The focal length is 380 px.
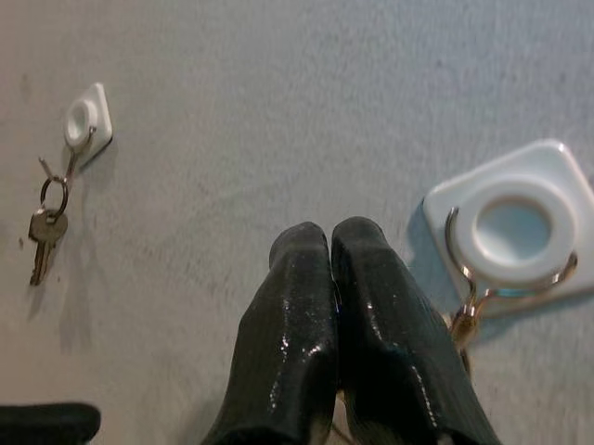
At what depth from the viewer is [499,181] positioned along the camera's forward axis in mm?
114

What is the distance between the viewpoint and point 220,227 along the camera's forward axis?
187mm

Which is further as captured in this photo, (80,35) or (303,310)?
(80,35)

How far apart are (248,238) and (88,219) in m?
0.14

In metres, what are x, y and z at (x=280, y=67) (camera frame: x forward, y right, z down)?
(0.176, -0.007, -0.071)

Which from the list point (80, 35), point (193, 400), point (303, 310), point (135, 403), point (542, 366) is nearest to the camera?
point (303, 310)

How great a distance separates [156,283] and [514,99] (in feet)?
0.62

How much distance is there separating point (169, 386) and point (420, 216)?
154 millimetres

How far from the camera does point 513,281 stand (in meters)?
0.11

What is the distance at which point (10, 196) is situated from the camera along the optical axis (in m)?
0.32

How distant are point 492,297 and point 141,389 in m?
0.19

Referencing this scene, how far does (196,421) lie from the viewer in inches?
7.12

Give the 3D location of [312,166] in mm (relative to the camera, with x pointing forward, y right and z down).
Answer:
(160, 7, -22)

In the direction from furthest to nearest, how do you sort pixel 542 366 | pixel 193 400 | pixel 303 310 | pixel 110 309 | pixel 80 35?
pixel 80 35 → pixel 110 309 → pixel 193 400 → pixel 542 366 → pixel 303 310

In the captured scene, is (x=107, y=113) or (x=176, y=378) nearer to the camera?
(x=176, y=378)

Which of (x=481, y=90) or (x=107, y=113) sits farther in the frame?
(x=107, y=113)

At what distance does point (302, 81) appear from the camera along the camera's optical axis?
16.8 cm

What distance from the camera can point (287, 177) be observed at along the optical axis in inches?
6.58

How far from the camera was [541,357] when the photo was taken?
0.354 ft

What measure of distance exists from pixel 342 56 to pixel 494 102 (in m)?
0.07

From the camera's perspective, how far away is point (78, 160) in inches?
10.35

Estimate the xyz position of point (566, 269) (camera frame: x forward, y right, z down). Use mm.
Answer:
(102, 74, 14)

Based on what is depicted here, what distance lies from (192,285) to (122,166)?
98 mm
